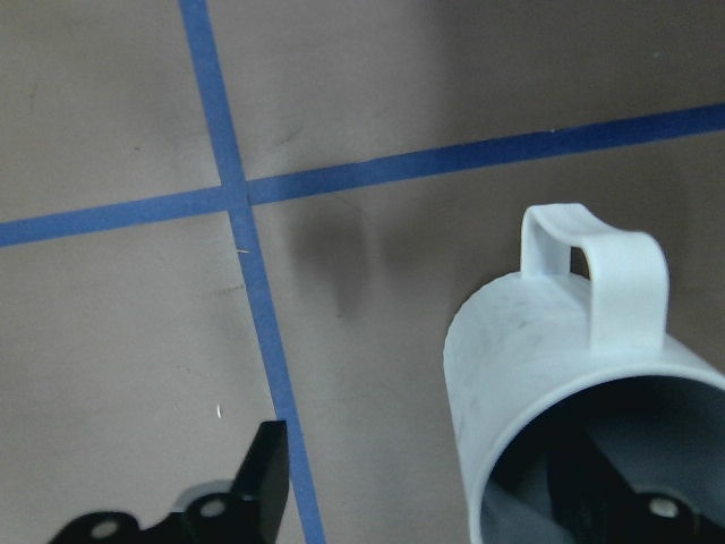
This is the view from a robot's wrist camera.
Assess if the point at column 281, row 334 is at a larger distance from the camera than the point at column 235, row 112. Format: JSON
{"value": true}

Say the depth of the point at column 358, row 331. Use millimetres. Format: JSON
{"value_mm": 231}

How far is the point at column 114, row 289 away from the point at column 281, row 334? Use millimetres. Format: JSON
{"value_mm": 74}

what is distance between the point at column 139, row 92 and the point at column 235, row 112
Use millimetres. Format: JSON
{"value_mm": 36}

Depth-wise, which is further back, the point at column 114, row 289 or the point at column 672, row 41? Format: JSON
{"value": "point at column 114, row 289"}

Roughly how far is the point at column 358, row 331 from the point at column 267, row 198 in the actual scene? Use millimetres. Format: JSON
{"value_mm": 68}

